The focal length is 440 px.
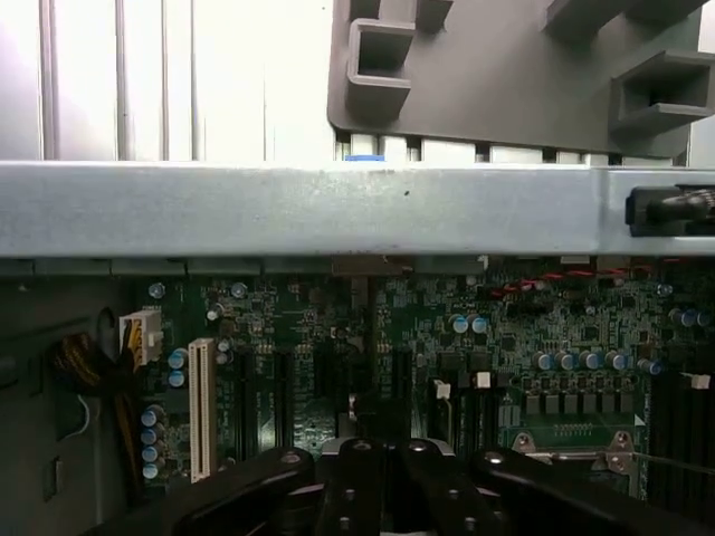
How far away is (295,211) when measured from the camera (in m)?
0.08

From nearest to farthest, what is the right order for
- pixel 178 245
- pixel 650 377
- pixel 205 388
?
pixel 178 245 → pixel 205 388 → pixel 650 377

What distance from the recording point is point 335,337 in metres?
0.23

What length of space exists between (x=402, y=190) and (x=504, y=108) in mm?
196

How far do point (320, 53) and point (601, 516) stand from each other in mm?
238

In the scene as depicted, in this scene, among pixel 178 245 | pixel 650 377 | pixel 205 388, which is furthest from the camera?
pixel 650 377

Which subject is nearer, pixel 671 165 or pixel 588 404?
pixel 588 404

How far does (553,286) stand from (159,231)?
8.32 inches

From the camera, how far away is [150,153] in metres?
0.23

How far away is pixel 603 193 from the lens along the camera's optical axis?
0.267ft

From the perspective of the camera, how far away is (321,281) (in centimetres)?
22.9

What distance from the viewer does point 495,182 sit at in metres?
0.08

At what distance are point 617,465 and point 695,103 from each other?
7.58 inches

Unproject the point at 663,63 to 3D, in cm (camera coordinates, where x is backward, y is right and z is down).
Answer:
(-21.0, 14.8, -10.2)

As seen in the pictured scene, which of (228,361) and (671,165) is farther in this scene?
(671,165)

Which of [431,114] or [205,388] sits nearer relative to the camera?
[205,388]

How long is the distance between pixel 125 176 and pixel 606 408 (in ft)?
0.82

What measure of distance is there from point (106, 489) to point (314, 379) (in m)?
0.11

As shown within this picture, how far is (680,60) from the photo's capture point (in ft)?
0.68

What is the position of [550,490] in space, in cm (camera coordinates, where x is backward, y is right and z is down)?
(-8.6, 3.8, 4.3)

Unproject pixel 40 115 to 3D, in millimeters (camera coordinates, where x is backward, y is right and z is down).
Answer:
(-228, -165, -83)

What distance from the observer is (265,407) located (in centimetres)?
23.0

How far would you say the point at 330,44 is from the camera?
0.782 ft
